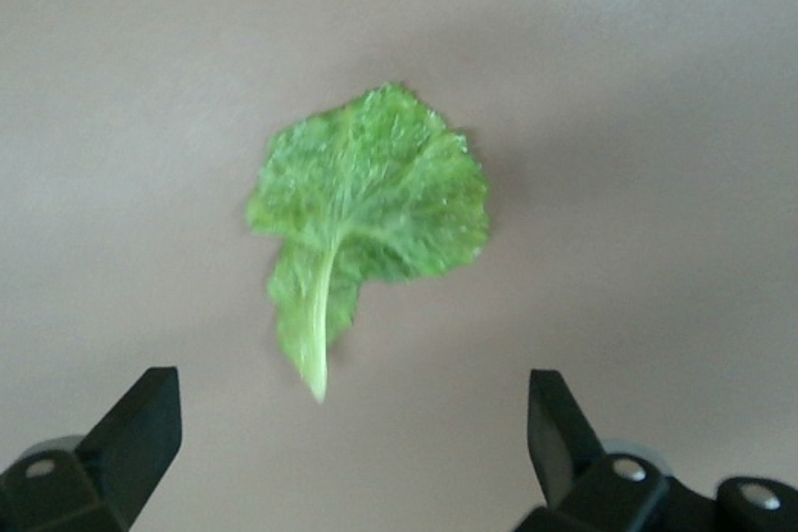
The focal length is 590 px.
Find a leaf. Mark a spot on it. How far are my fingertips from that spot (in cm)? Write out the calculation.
Where the fingertips would meet: at (354, 403), depth ≈ 16.4 cm
Leaf: at (372, 191), depth ≈ 32.4 cm
Forward = object depth - fingertip depth = 32.4 - 16.4 = 16.0 cm
Right of the fingertips ≈ 0.0 cm
Down from the fingertips ≈ -5.5 cm
Total distance = √(forward² + right² + down²) = √(16.0² + 0.0² + (-5.5)²) = 16.9 cm
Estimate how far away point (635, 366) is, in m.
0.362
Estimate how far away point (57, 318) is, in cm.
34.1
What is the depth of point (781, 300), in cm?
36.0
